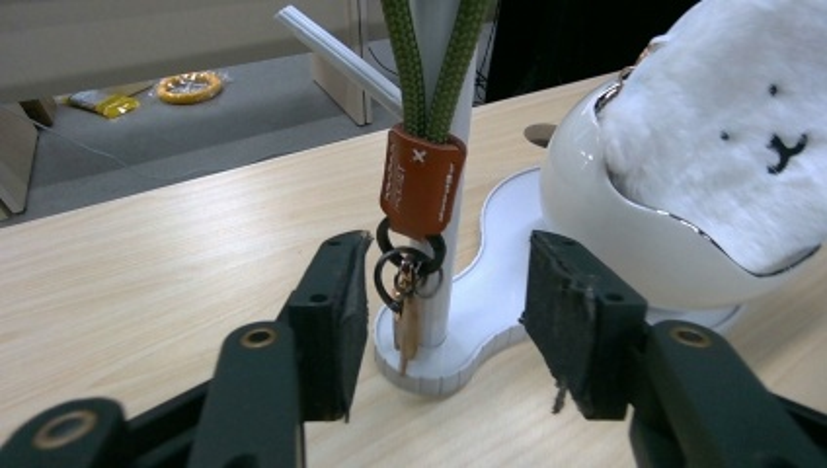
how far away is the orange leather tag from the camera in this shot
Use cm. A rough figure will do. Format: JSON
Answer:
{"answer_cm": 13}
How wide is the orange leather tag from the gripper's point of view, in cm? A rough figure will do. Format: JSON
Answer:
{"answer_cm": 2}
